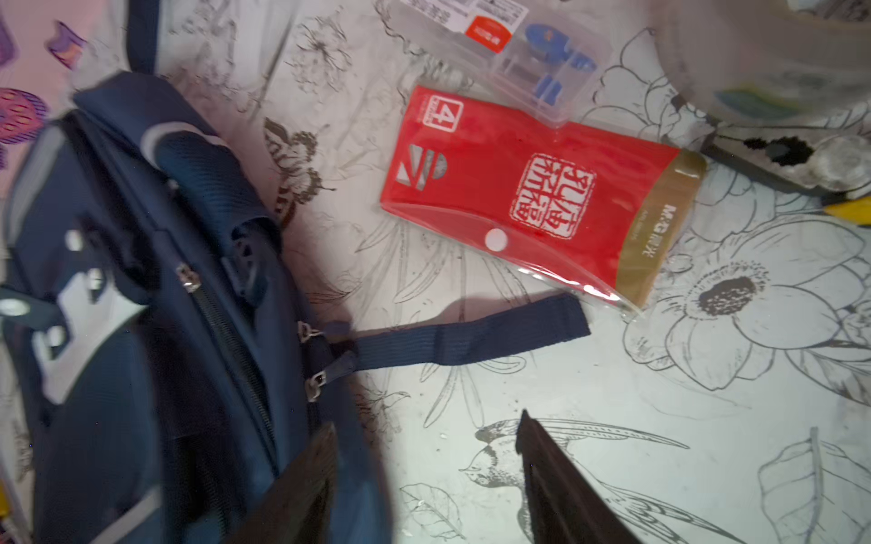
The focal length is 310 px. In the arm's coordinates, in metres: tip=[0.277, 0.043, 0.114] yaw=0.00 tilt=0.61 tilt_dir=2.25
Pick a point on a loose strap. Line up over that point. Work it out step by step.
Loose strap: at (471, 335)
Going straight down, the gripper lands at: (489, 354)
Gap right in the picture: about -0.009 m
Gap up in the picture: about 0.012 m
Picture right, in the arm's axes = (cos(yaw), sin(yaw)) = (cos(0.00), sin(0.00)) = (1.000, 0.000)
Picture up, in the arm's axes = (-sin(yaw), cos(yaw)) = (0.000, 1.000)
Move = gap right * picture right + gap up * picture up = -0.009 * (1.000, 0.000) + 0.012 * (0.000, 1.000) = (-0.009, 0.012) m
New position = tip + move = (0.277, 0.043) + (-0.009, 0.012) = (0.268, 0.055) m
Distance to move = sqrt((-0.009)^2 + 0.012^2) = 0.015 m
Lined up before the move (within 0.02 m)? 0.015 < 0.02, so yes
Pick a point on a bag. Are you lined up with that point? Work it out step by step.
Bag: at (117, 377)
Going straight down, the gripper lands at: (489, 354)
Gap right in the picture: about -0.191 m
Gap up in the picture: about -0.008 m
Picture right, in the arm's axes = (cos(yaw), sin(yaw)) = (cos(0.00), sin(0.00)) = (1.000, 0.000)
Picture up, in the arm's axes = (-sin(yaw), cos(yaw)) = (0.000, 1.000)
Move = gap right * picture right + gap up * picture up = -0.191 * (1.000, 0.000) + (-0.008) * (0.000, 1.000) = (-0.191, -0.008) m
New position = tip + move = (0.277, 0.043) + (-0.191, -0.008) = (0.086, 0.035) m
Distance to move = sqrt((-0.191)^2 + (-0.008)^2) = 0.191 m
Lined up (within 0.02 m)? 0.191 >= 0.02, so no
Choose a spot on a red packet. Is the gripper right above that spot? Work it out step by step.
Red packet: at (532, 203)
Going straight down, the gripper lands at: (489, 354)
Gap right in the picture: about 0.025 m
Gap up in the picture: about 0.082 m
Picture right, in the arm's axes = (cos(yaw), sin(yaw)) = (cos(0.00), sin(0.00)) = (1.000, 0.000)
Picture up, in the arm's axes = (-sin(yaw), cos(yaw)) = (0.000, 1.000)
Move = gap right * picture right + gap up * picture up = 0.025 * (1.000, 0.000) + 0.082 * (0.000, 1.000) = (0.025, 0.082) m
New position = tip + move = (0.277, 0.043) + (0.025, 0.082) = (0.302, 0.125) m
Distance to move = sqrt(0.025^2 + 0.082^2) = 0.086 m
Lined up (within 0.02 m)? 0.086 >= 0.02, so no
